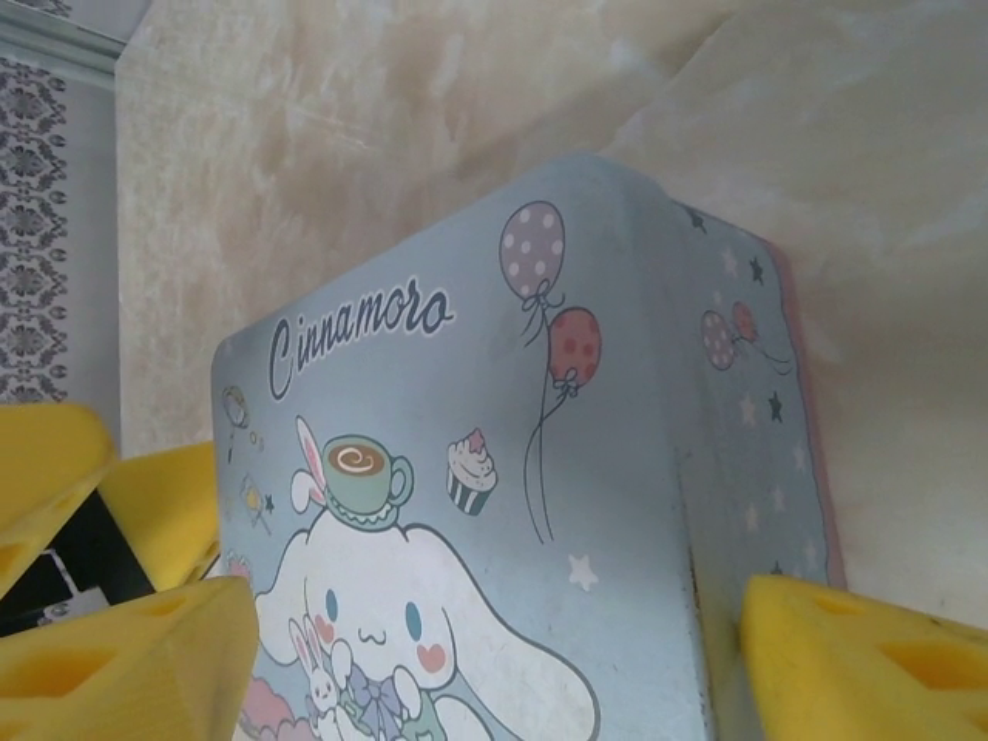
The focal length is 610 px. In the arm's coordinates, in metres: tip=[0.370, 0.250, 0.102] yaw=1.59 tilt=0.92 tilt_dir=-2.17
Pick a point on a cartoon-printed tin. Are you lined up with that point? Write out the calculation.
Cartoon-printed tin: at (522, 443)
Spot straight below the gripper: (557, 586)
Offset right in the picture ≈ -0.007 m
Offset up in the picture ≈ 0.024 m
Picture right, in the arm's axes = (cos(yaw), sin(yaw)) = (cos(1.59), sin(1.59)) = (-0.019, 1.000)
Picture up, in the arm's axes = (-sin(yaw), cos(yaw)) = (-1.000, -0.019)
Move = offset right * picture right + offset up * picture up = -0.007 * (-0.019, 1.000) + 0.024 * (-1.000, -0.019) = (-0.024, -0.007) m
Goal = tip + move = (0.370, 0.250) + (-0.024, -0.007) = (0.346, 0.243) m
Distance to move = sqrt((-0.024)^2 + (-0.007)^2) = 0.025 m
Lined up (within 0.02 m)? 0.025 >= 0.02, so no
